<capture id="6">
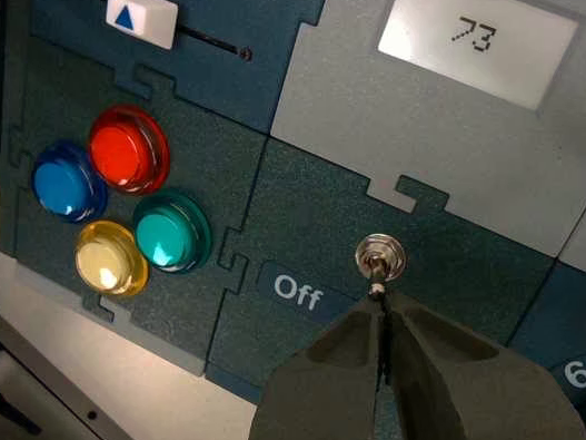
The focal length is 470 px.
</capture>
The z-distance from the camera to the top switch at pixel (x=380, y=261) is 0.154 m.
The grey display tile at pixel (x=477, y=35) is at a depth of 0.127 m.
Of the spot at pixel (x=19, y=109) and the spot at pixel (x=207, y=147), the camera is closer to the spot at pixel (x=207, y=147).
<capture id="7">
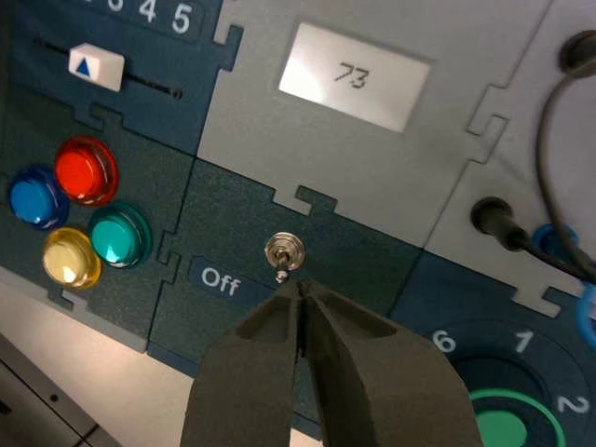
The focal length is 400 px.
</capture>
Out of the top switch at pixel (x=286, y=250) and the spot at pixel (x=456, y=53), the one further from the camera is the top switch at pixel (x=286, y=250).
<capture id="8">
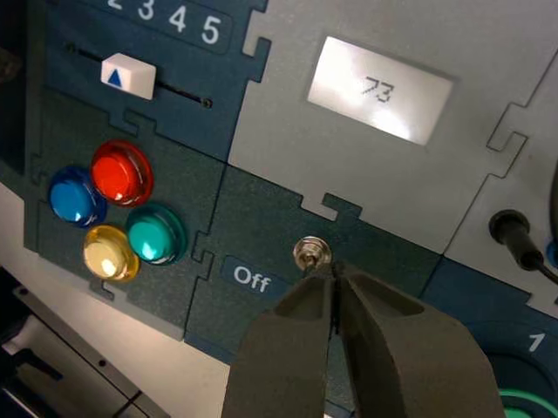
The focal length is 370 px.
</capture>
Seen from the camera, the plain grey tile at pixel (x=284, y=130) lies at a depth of 0.152 m.
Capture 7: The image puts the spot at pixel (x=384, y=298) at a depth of 0.165 m.
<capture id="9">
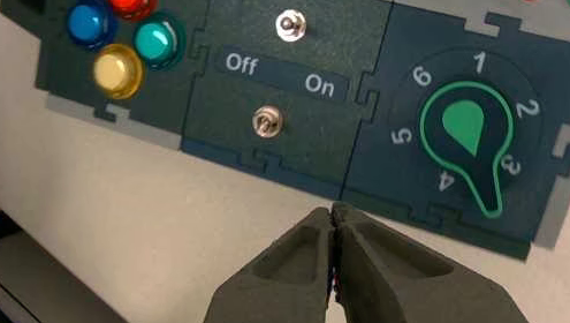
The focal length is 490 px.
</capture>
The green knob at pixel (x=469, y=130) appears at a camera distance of 0.223 m.
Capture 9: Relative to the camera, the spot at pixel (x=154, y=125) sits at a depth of 0.297 m.
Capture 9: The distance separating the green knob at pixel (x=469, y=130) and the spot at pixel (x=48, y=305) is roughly 0.542 m.
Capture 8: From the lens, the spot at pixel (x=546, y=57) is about 0.113 m away.
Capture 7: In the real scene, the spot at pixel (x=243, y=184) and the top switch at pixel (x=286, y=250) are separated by 0.033 m, point to point.
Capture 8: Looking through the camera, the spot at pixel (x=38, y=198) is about 0.212 m away.
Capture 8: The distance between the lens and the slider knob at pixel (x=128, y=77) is 0.152 m.
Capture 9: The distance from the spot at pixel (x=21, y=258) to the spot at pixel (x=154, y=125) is 0.430 m.
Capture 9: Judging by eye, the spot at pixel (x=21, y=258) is 0.618 m from the camera.
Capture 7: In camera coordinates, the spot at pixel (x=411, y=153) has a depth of 0.148 m.
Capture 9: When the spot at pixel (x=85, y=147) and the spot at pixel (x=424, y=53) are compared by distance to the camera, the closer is the spot at pixel (x=424, y=53).
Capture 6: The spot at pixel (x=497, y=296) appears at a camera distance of 0.145 m.
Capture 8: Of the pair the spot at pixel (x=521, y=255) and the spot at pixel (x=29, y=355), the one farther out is the spot at pixel (x=29, y=355).
